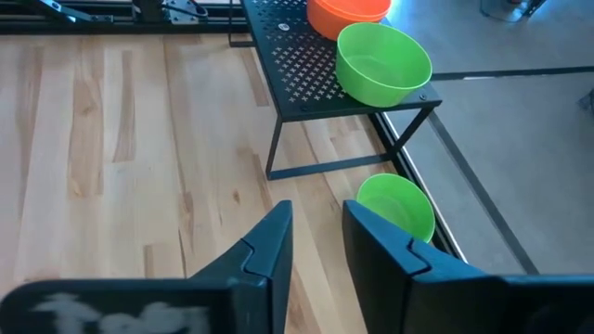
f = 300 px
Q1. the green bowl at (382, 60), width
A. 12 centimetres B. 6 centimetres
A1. A

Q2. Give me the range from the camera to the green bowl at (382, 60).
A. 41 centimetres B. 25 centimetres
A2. A

